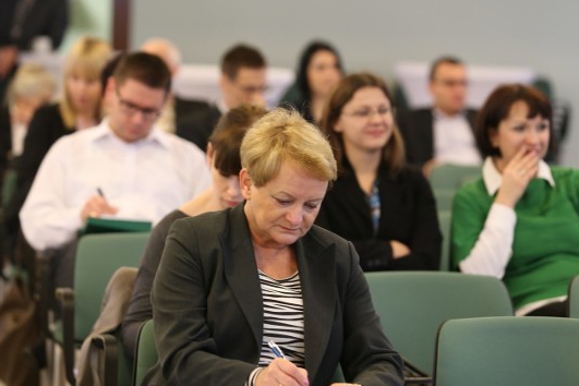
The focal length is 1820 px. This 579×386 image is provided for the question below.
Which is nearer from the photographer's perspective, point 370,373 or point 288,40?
point 370,373

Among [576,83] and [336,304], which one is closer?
[336,304]

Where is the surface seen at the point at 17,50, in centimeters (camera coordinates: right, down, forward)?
(-209, -109, 1403)

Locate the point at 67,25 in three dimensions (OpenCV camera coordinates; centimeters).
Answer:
(-176, -133, 1444)

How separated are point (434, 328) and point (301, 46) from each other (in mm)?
9506

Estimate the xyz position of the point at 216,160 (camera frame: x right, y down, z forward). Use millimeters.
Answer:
(-198, -87, 4952)

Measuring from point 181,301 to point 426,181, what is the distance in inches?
103

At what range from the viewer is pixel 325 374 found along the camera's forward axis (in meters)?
4.19

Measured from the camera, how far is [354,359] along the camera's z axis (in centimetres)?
426

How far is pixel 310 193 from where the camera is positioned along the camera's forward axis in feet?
13.4

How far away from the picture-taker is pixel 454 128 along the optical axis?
39.1ft

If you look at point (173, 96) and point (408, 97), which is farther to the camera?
point (408, 97)

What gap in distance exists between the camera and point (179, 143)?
7.30 meters

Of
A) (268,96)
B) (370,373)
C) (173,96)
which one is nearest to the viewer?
(370,373)

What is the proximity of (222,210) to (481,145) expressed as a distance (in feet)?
8.40

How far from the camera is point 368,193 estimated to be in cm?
644

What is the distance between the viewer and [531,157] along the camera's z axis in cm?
641

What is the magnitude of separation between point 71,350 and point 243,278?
1854mm

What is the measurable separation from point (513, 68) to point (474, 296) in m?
10.1

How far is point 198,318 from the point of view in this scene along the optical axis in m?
4.07

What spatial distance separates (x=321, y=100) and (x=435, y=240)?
4862mm

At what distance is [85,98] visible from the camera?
843 cm

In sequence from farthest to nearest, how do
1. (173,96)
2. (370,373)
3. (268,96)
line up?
(268,96) > (173,96) > (370,373)
